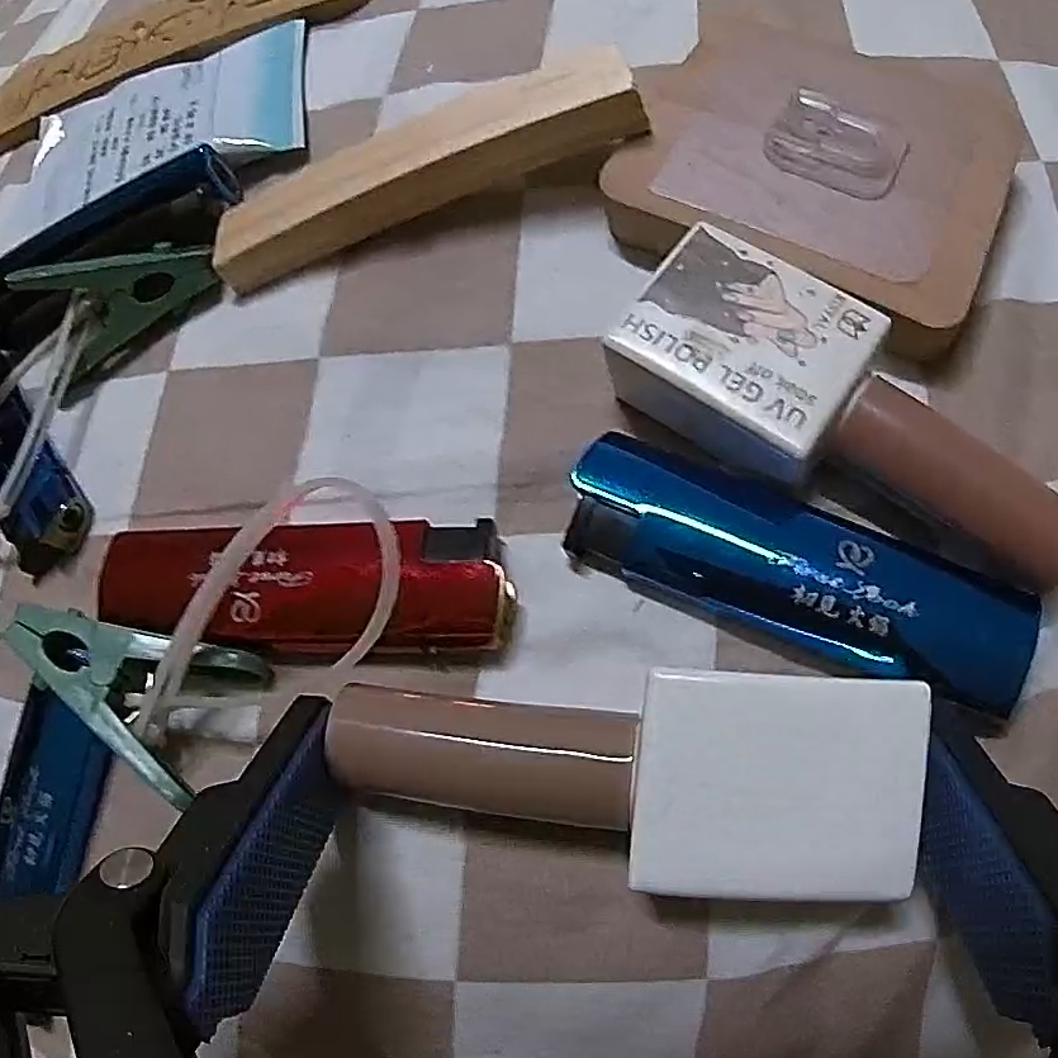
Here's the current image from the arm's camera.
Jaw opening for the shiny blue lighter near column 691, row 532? 0.8 inches
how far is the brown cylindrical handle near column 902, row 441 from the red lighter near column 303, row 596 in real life 3.9 inches
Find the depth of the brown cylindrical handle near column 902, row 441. 4.6 inches
